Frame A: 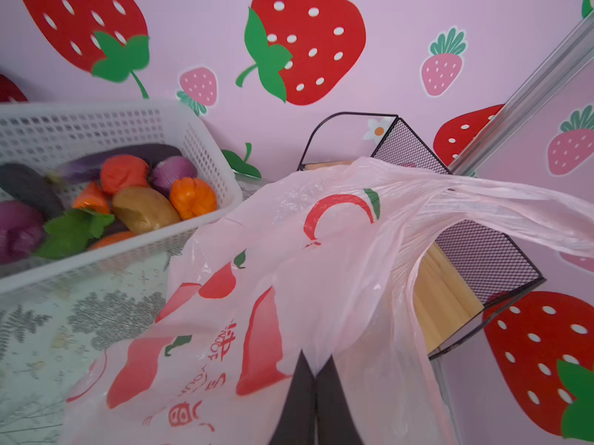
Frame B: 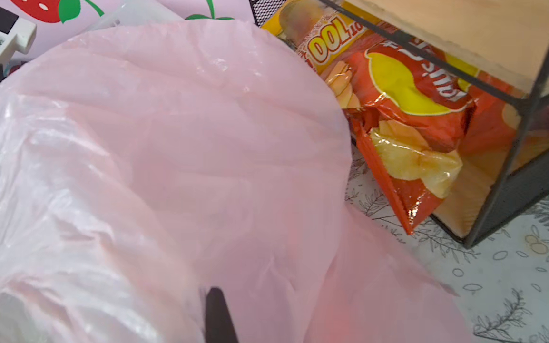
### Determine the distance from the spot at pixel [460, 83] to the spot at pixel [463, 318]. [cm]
About 15.6cm.

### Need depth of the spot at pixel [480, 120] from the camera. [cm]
About 25.5cm.

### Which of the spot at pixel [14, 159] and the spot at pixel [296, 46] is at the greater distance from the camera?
The spot at pixel [296, 46].

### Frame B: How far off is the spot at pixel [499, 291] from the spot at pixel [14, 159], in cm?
About 32.1cm.

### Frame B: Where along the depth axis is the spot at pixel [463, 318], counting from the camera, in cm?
About 27.5cm.

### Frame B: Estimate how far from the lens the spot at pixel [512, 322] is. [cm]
About 27.2cm.

